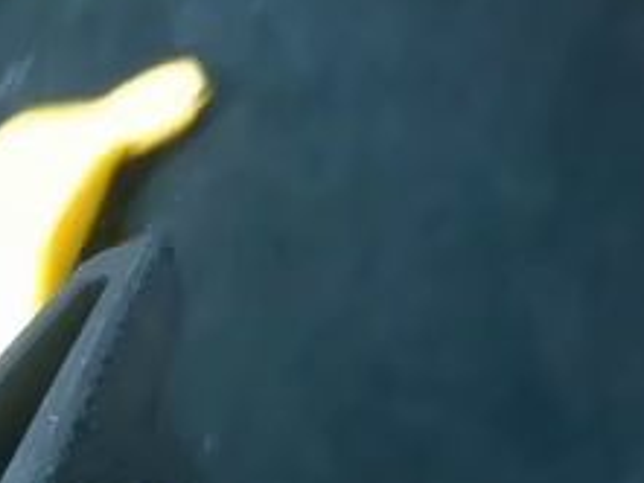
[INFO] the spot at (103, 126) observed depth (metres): 0.258
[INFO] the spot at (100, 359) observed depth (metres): 0.105
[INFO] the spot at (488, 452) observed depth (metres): 0.241
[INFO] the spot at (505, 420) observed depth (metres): 0.240
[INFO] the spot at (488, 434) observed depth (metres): 0.241
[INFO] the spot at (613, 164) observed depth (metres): 0.240
